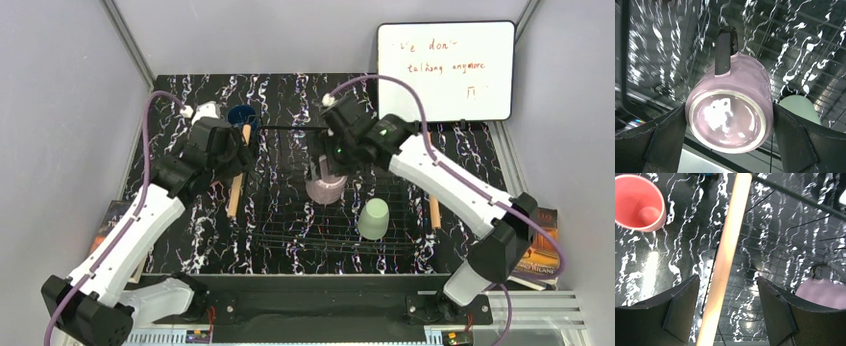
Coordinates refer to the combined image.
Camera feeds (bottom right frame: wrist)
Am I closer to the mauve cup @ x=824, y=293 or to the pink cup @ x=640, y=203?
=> the mauve cup
